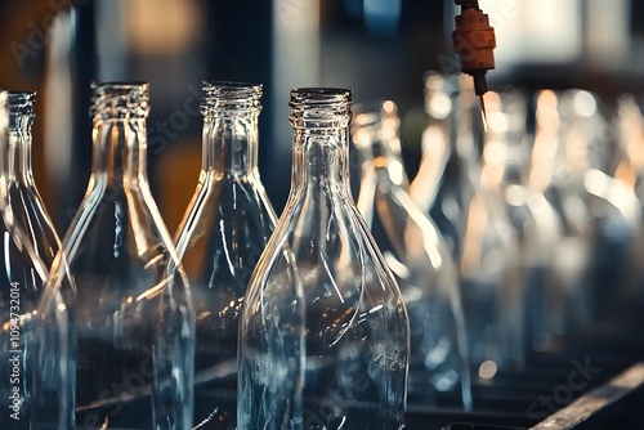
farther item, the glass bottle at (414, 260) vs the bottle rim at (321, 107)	the glass bottle
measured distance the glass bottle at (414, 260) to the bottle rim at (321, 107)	52.8 centimetres
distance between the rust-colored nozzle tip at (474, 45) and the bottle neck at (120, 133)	17.5 centimetres
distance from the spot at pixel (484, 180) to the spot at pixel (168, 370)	97.3 centimetres
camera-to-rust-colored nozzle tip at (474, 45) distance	110.3 centimetres
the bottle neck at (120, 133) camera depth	110.3 centimetres
